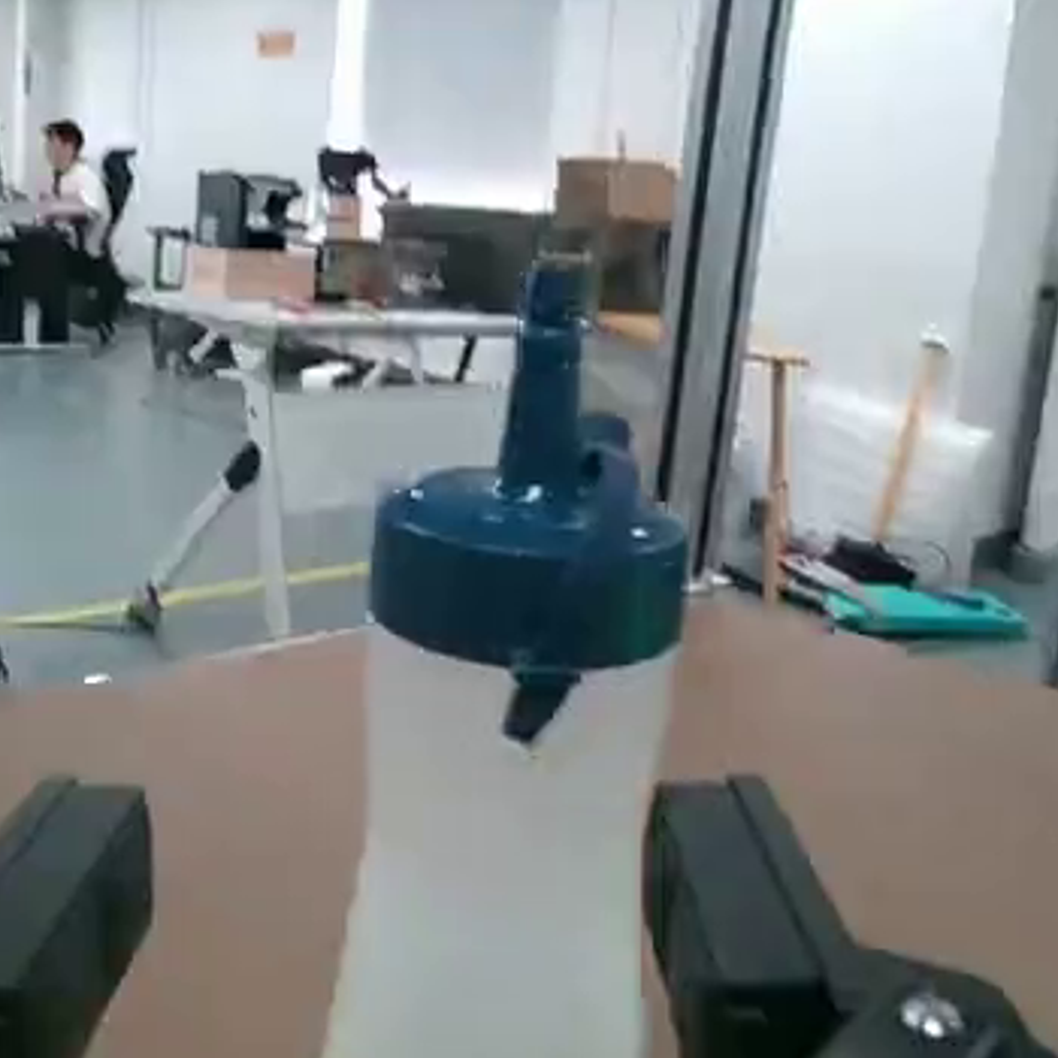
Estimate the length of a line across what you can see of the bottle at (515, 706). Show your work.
True size ≈ 4.9 cm
Edges: (367, 695), (665, 719)
Size in pixels = √((665 − 367)² + (719 − 695)²) = 299 px
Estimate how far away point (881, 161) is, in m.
3.50
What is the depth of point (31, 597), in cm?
277.1
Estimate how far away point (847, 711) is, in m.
0.52
